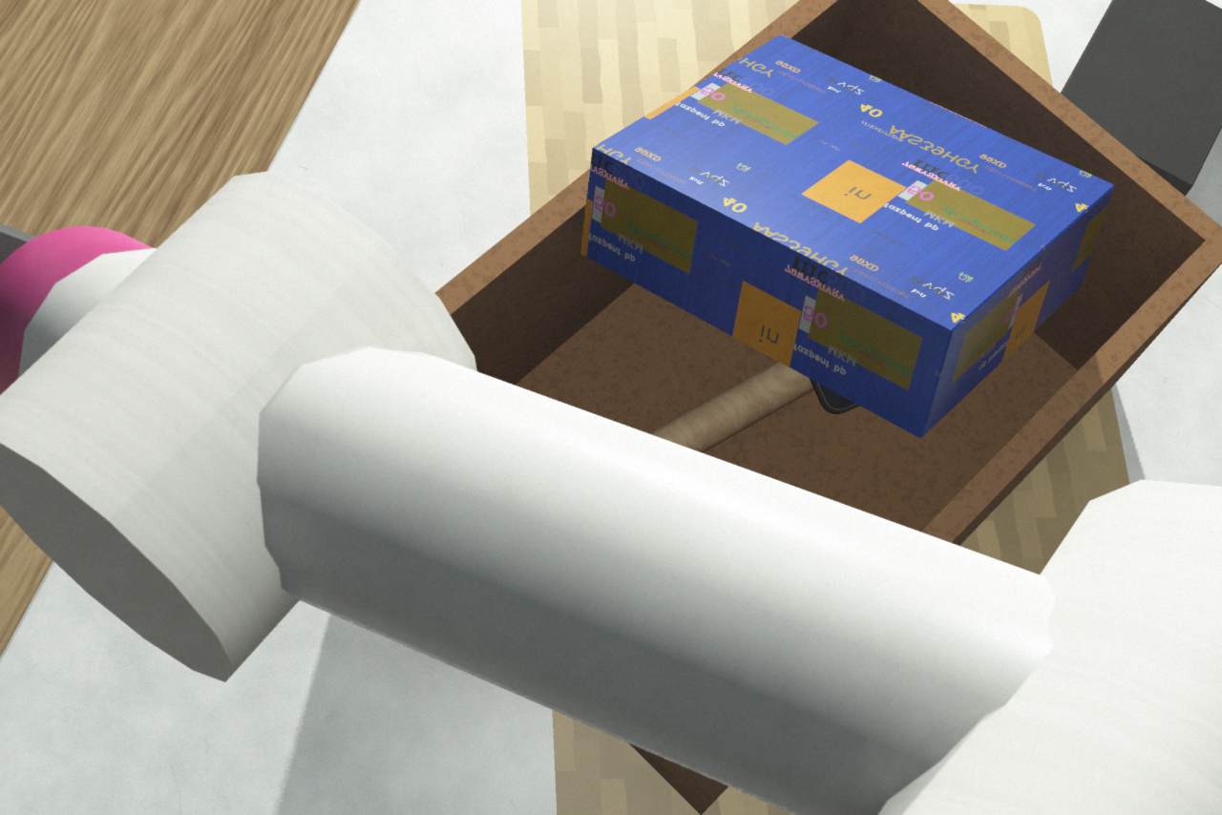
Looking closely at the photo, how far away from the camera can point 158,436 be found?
424mm

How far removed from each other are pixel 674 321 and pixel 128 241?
22.03 inches

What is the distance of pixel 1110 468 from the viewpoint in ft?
3.526

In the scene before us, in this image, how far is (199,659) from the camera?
1.533ft

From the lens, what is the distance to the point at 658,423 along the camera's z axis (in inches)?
41.08

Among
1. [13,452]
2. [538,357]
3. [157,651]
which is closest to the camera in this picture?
[13,452]

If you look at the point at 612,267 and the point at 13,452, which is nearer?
the point at 13,452

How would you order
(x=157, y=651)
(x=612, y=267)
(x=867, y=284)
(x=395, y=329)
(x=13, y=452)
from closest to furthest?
1. (x=13, y=452)
2. (x=395, y=329)
3. (x=867, y=284)
4. (x=612, y=267)
5. (x=157, y=651)

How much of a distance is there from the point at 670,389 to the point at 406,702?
0.242 metres

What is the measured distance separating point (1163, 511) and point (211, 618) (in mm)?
220

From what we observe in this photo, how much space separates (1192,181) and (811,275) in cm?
42.9

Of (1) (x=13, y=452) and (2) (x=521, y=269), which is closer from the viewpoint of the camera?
(1) (x=13, y=452)

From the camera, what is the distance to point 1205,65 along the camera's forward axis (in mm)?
1173

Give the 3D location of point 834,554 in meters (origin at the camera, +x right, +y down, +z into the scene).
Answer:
(0.049, 0.032, 0.392)

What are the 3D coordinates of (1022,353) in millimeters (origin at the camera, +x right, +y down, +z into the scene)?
(252, -33, 1097)

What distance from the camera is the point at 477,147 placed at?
111.1 centimetres

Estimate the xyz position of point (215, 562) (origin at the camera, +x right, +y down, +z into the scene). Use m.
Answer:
(-0.094, 0.037, 0.427)

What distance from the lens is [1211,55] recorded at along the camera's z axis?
1177mm

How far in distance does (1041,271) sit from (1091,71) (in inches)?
14.27

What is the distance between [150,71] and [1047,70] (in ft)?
4.024

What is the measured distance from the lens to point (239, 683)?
0.948 meters

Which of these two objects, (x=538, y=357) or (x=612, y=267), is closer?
(x=612, y=267)

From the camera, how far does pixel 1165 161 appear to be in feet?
3.722
